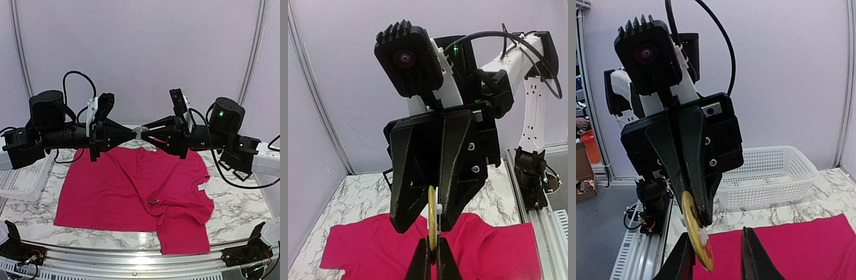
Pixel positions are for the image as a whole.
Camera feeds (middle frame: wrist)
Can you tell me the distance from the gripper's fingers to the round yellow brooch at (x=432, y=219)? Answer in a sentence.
The round yellow brooch at (x=432, y=219) is located 19 mm from the end effector's fingertips.
